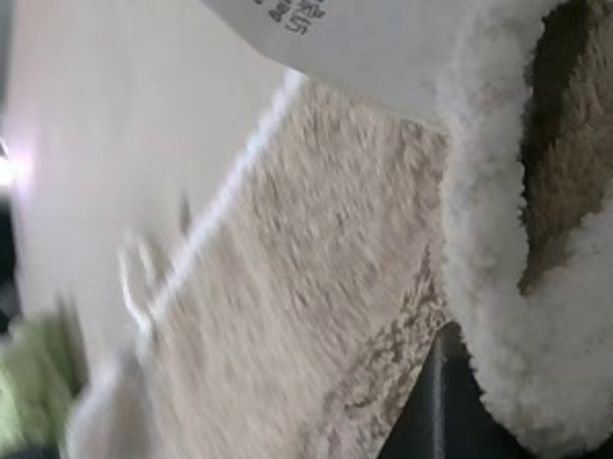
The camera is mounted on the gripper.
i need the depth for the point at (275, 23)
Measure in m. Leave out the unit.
0.124
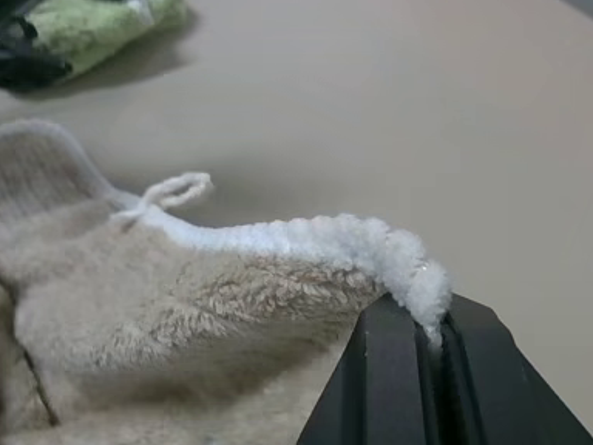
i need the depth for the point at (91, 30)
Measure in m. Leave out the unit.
0.470
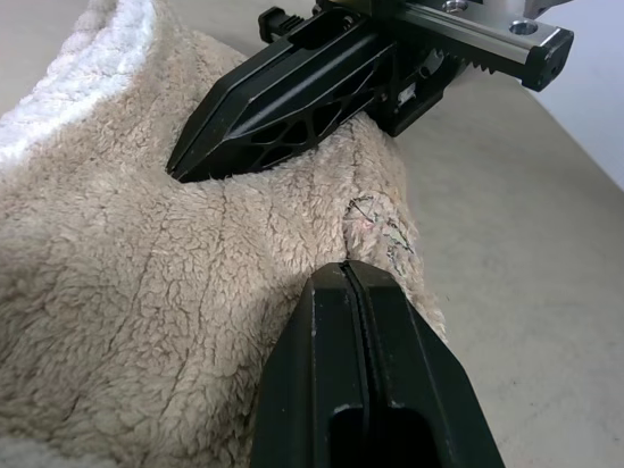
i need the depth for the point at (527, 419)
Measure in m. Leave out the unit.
0.109
